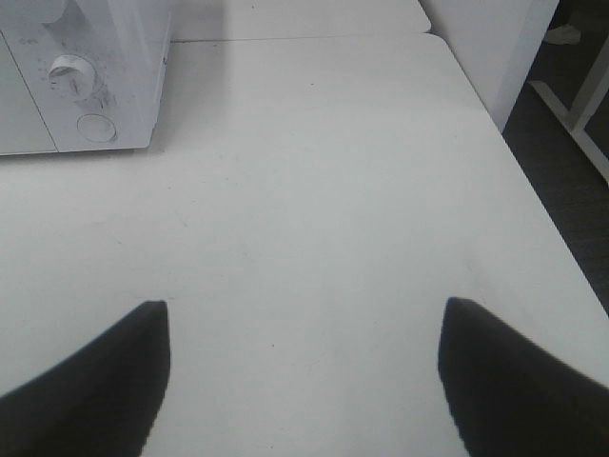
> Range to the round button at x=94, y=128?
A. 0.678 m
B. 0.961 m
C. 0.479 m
C.
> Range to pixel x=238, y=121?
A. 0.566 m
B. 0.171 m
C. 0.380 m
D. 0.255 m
A.
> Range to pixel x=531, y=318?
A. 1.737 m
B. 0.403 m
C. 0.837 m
B.
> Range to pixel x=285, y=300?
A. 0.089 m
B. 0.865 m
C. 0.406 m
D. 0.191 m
C.
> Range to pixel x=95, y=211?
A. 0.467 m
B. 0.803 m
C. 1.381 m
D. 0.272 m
A.
